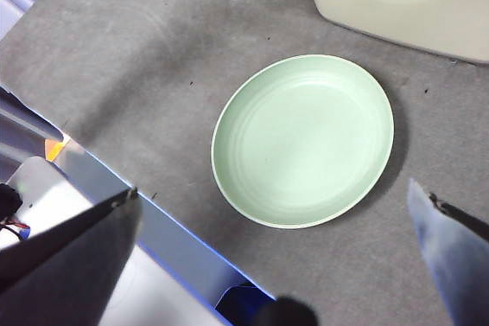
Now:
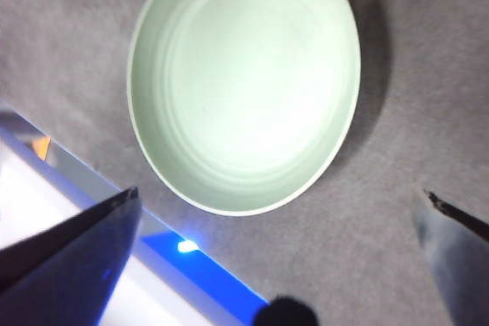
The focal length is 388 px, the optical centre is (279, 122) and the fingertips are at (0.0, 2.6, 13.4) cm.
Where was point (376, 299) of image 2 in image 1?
[384, 306]
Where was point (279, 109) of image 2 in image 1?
[326, 164]
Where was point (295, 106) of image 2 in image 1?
[339, 163]
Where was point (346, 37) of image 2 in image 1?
[383, 122]
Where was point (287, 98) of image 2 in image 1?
[333, 157]
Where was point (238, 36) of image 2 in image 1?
[303, 115]
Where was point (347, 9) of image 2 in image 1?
[386, 105]
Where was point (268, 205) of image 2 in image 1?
[305, 223]
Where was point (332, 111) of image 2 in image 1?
[367, 166]
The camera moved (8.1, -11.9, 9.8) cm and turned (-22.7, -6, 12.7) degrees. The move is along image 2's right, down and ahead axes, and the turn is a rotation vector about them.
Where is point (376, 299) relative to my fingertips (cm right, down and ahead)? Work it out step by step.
Same point in image 1: (384, 306)
Lens distortion: small
With the camera's turn undone = (384, 306) rotated by (22.7, 6, -12.7) degrees = (438, 115)
Shift in y = 115 − 299 = -184 px
Pixels from centre = 115 − 122 = -7 px
Depth = (focal length × move down − pixels from centre × move ahead) / shift = (388 × (-11.9) − (-7) × 9.8) / (-184) = (-4617.2 − (-68.6)) / (-184) = -4548.6 / (-184) = 24.7 cm
Right of the camera = (x − centre x) × depth / focal length = (376 − 279) × 24.7 / 388 = 6.2 cm
Down from the camera = (y − centre y) × depth / focal length = (299 − 122) × 24.7 / 388 = 11.3 cm
Offset = (right, down, depth) − fingertips = (6.2, 11.3, 24.7) − (0.0, 2.6, 13.4) = (6.2, 8.7, 11.3) cm
Between the fingers? no
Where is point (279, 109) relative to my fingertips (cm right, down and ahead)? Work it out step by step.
Same point in image 1: (326, 164)
Lens distortion: small
With the camera's turn undone = (326, 164) rotated by (22.7, 6, -12.7) degrees = (362, -10)
Shift in y = -10 − 109 = -119 px
Pixels from centre = -10 − 122 = -132 px
Depth = (focal length × move down − pixels from centre × move ahead) / shift = (388 × (-11.9) − (-132) × 9.8) / (-119) = (-4617.2 − (-1293.6)) / (-119) = -3323.6 / (-119) = 27.9 cm
Right of the camera = (x − centre x) × depth / focal length = (279 − 279) × 27.9 / 388 = 0.0 cm
Down from the camera = (y − centre y) × depth / focal length = (109 − 122) × 27.9 / 388 = -0.9 cm
Offset = (right, down, depth) − fingertips = (0.0, -0.9, 27.9) − (0.0, 2.6, 13.4) = (0.0, -3.5, 14.5) cm
Between the fingers? no
